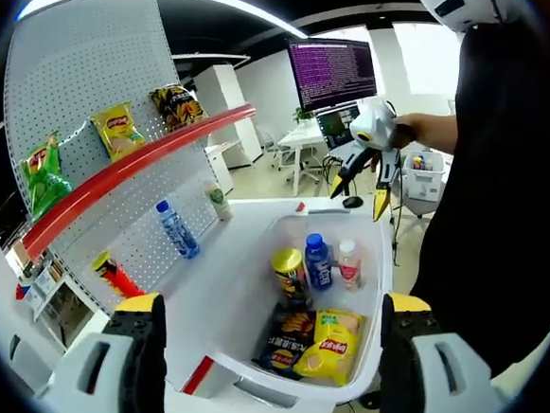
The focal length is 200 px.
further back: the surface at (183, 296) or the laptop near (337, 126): The laptop near (337, 126).
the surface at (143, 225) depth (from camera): 55 cm.
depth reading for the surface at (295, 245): 58 cm.
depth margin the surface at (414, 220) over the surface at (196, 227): 83 cm.
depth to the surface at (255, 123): 490 cm.
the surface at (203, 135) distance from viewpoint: 41 cm.
